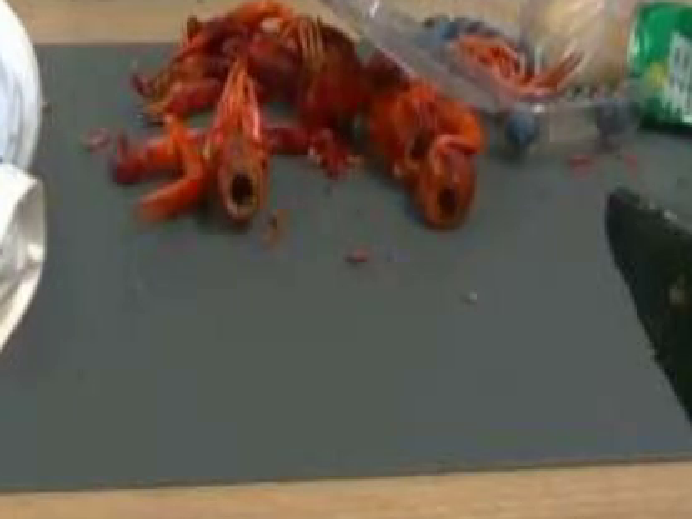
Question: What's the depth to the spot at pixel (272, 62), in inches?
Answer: 19.6 inches

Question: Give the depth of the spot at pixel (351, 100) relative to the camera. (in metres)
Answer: 0.449 metres

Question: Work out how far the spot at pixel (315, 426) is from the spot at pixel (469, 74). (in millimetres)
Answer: 229 millimetres

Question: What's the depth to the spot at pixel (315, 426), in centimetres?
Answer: 27.7 centimetres

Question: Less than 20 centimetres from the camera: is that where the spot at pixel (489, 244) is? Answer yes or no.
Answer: no

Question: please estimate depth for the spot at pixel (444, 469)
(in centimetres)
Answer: 26.9 centimetres

